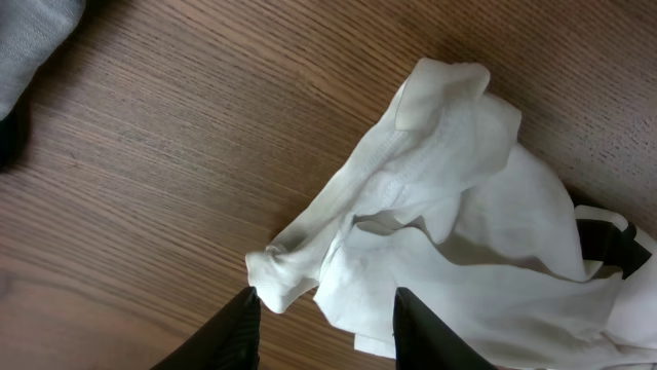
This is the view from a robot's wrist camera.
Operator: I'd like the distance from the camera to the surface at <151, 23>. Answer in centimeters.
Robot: ~15.5 cm
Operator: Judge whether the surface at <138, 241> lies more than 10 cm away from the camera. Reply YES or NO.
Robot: YES
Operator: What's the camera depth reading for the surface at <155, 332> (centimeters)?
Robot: ~28.4 cm
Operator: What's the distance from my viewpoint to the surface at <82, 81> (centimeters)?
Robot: ~17.0 cm
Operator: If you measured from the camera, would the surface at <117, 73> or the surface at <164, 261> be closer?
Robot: the surface at <117, 73>
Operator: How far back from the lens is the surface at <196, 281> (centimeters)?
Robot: ~24.7 cm
